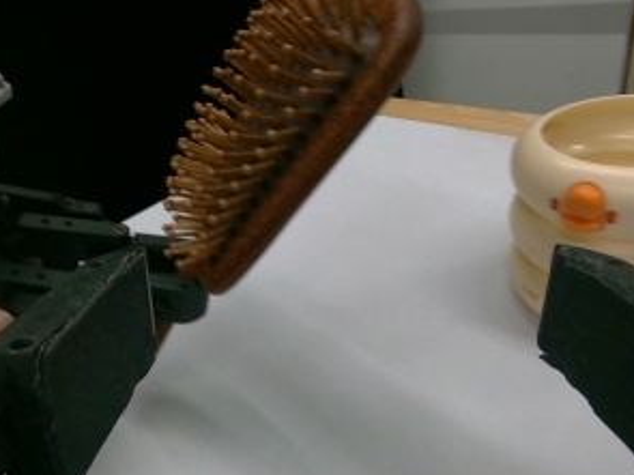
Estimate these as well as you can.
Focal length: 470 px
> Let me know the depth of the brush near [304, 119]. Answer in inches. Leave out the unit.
6.1
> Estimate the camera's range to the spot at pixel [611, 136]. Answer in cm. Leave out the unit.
25.3
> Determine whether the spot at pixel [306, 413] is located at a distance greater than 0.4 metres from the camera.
No
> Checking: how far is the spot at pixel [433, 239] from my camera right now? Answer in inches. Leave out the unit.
13.5
